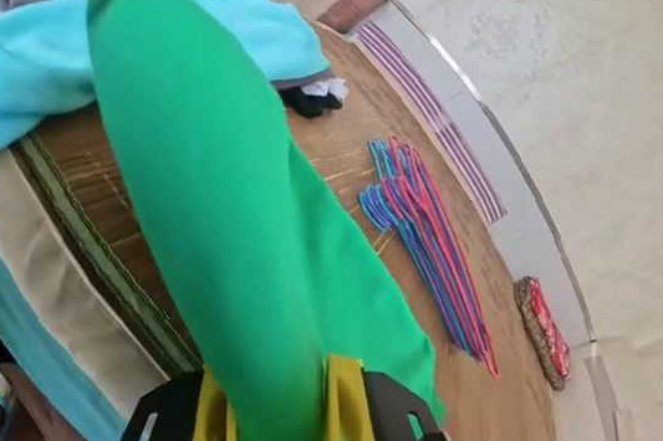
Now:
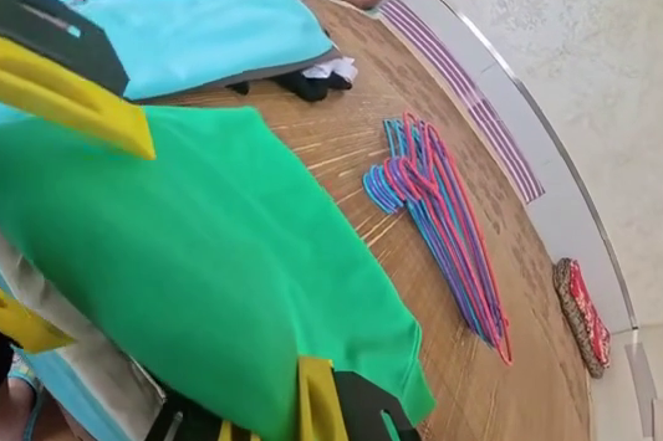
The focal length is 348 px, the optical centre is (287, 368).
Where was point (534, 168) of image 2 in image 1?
[497, 190]
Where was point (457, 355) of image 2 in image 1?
[446, 370]
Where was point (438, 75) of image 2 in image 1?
[408, 99]
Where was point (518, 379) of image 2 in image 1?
[495, 393]
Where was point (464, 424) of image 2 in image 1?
[457, 437]
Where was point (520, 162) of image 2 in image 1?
[484, 185]
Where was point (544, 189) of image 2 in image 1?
[506, 210]
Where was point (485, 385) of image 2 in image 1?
[471, 399]
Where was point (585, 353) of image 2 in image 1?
[546, 367]
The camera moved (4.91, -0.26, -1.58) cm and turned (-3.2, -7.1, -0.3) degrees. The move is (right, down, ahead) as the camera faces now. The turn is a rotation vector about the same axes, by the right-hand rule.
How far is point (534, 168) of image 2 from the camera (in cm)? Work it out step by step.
Same point in image 1: (497, 190)
Lens distortion: too large to triangulate
Depth by eye ≈ 126.4 cm
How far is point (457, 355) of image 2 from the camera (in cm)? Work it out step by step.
Same point in image 1: (446, 370)
Lens distortion: too large to triangulate
Depth by eye ≈ 45.5 cm
